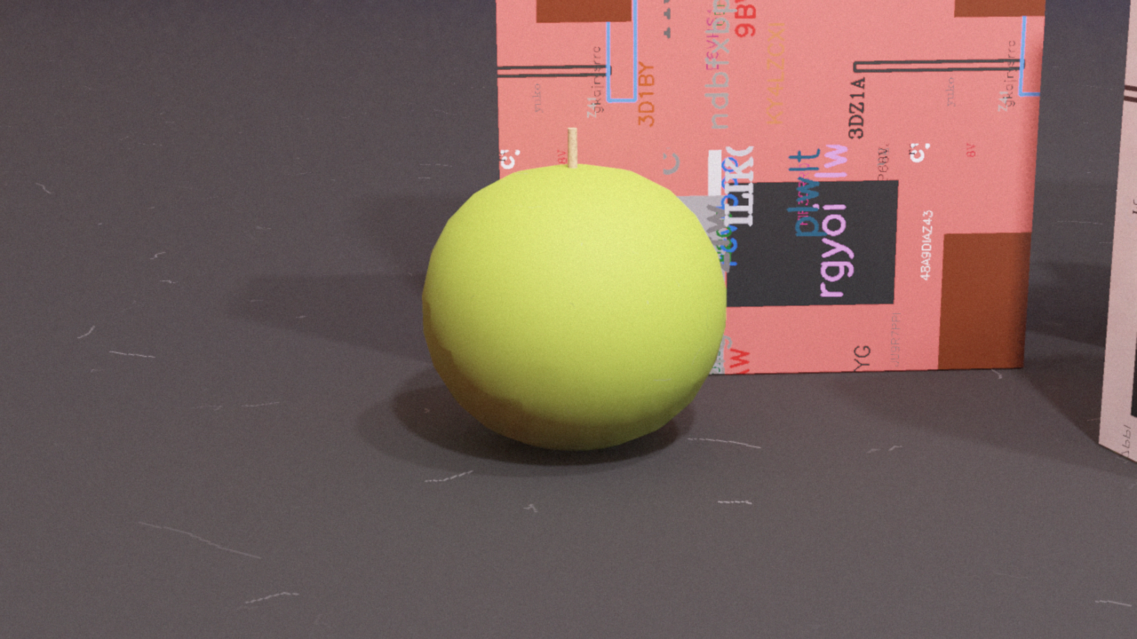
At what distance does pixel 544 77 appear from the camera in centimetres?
47.7

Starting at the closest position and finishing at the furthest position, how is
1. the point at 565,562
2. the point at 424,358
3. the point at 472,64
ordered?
1. the point at 565,562
2. the point at 424,358
3. the point at 472,64

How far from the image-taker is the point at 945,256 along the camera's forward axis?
49.5cm

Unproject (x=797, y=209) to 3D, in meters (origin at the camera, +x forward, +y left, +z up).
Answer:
(0.490, -0.068, 0.033)

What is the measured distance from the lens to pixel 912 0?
47.6cm

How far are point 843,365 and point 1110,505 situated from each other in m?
0.123

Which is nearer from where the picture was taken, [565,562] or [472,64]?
[565,562]

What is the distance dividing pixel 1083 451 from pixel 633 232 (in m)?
0.134

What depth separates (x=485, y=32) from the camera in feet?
6.121

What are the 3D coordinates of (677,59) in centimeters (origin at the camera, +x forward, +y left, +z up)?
(47.7, -3.2, 7.6)

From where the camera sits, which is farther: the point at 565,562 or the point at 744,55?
the point at 744,55

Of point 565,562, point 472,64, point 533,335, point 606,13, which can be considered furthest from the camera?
point 472,64

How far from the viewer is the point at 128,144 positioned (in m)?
1.010

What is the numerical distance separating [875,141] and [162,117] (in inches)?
29.76

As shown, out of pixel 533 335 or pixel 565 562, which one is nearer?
pixel 565 562

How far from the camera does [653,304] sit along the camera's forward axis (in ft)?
1.313

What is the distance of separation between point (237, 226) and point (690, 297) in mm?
384

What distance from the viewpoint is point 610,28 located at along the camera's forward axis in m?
0.474

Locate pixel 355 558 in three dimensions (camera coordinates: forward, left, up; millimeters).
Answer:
(364, 47, -53)

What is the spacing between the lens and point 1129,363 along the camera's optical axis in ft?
1.372

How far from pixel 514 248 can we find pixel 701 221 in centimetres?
10.4

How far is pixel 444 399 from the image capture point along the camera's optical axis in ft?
1.577

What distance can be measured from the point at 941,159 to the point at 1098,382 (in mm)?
82
